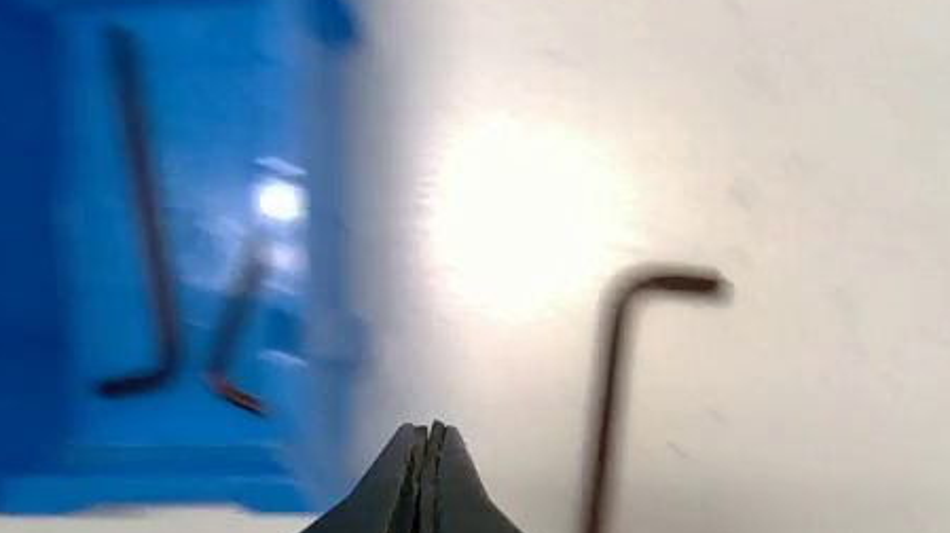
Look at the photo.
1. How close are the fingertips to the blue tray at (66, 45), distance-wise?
31.6 cm
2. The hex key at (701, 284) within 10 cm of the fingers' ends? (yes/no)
No
